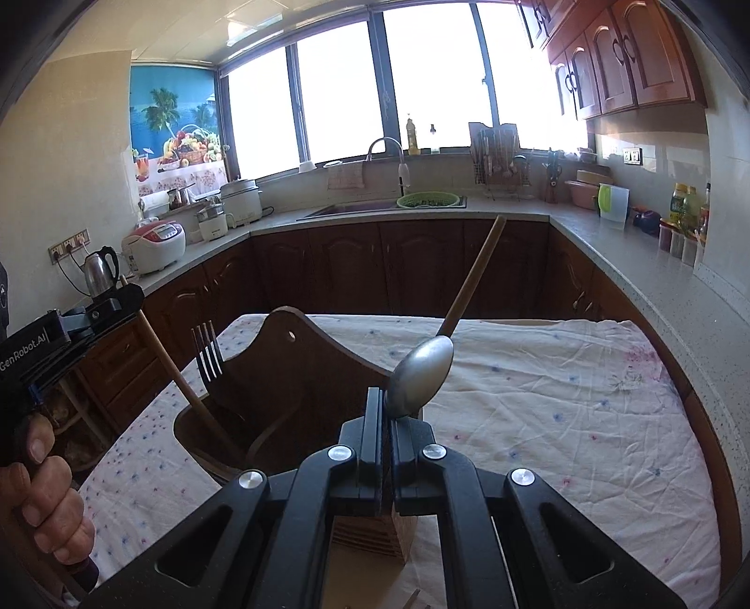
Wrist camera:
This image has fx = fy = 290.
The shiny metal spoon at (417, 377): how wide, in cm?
1.8
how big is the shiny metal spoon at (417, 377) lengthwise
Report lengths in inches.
1.5
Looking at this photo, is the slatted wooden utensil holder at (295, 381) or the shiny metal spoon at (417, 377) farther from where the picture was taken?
slatted wooden utensil holder
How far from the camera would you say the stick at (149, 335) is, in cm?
13.9
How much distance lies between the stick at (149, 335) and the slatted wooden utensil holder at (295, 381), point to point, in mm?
102
